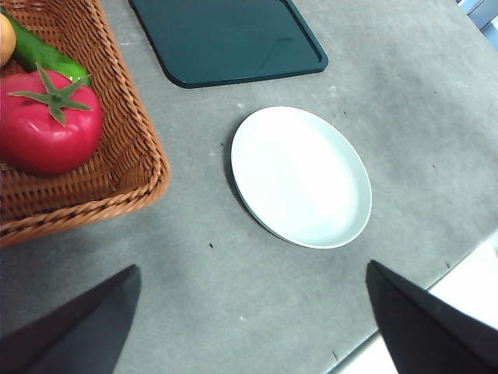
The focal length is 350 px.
the green cucumber z-depth (centimeters): 32
3D dist the white plate @ x=303, y=175 to the dark flat tray @ x=226, y=40 (centimeters): 22
the brown wicker basket depth (centimeters): 30
